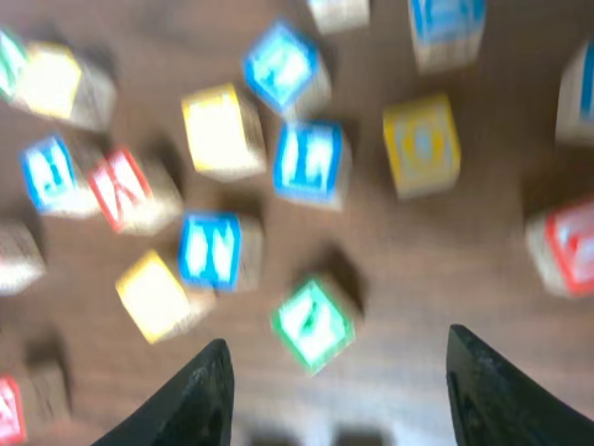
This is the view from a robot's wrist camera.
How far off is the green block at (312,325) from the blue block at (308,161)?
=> Just about 7.5 cm.
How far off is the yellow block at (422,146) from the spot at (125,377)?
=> Just about 21.0 cm.
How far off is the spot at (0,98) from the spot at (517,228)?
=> Just about 34.0 cm.
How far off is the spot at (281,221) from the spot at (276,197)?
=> Just about 1.4 cm.
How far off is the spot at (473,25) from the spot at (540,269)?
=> Just about 11.6 cm.
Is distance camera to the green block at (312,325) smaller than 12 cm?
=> No.
